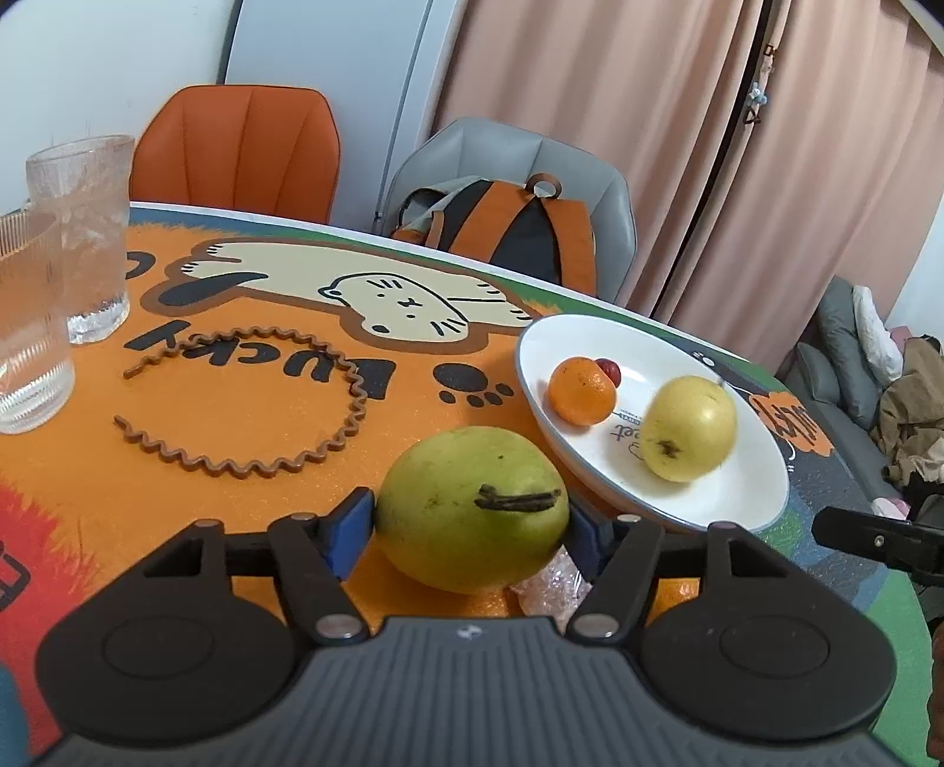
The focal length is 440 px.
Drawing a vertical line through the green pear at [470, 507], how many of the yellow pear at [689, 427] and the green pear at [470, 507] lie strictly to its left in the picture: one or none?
None
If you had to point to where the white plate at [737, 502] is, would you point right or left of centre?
Right
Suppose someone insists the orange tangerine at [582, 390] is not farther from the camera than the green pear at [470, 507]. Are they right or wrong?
Wrong
